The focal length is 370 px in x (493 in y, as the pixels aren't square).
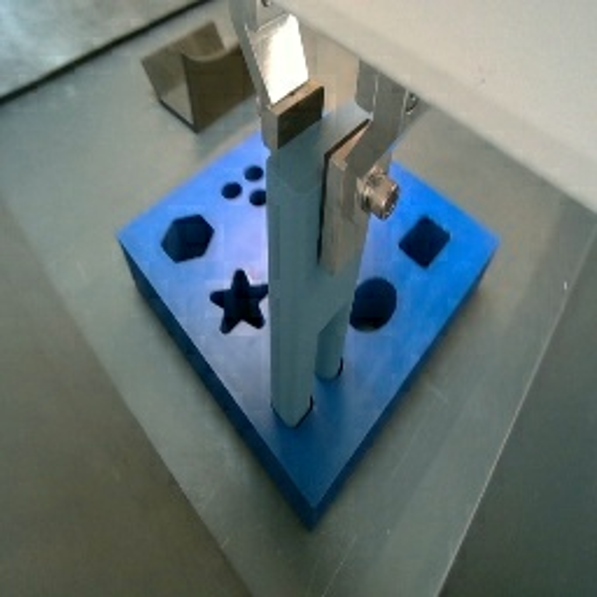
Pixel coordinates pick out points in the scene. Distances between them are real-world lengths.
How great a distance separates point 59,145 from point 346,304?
1.391ft

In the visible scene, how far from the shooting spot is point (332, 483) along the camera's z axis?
8.46 inches

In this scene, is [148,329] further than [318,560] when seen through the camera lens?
Yes

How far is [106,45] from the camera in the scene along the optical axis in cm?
54.4

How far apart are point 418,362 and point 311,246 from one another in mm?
148

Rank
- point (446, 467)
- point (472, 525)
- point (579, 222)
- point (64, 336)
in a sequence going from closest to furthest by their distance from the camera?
point (472, 525) < point (446, 467) < point (64, 336) < point (579, 222)

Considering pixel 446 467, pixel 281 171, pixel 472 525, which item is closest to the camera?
pixel 281 171

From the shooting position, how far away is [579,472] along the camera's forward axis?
0.195 meters

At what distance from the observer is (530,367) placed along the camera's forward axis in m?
0.306

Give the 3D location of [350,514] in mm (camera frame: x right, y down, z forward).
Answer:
(41, 110, 251)

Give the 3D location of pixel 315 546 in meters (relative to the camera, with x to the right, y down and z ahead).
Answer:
(0.016, 0.123, 0.242)

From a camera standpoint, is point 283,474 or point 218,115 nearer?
point 283,474

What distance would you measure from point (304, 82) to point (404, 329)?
0.562 feet

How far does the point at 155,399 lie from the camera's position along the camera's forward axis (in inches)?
11.40

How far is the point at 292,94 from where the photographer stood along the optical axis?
0.125 meters

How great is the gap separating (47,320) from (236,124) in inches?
10.96

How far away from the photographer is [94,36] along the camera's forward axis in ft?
1.752

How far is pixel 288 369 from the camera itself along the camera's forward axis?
191 millimetres

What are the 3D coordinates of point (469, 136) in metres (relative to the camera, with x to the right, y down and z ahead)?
(0.224, -0.155, 0.455)

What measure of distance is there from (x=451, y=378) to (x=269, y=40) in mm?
257

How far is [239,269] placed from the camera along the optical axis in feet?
0.941

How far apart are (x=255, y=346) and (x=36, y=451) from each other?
13.7cm

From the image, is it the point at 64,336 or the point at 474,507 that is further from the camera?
the point at 64,336
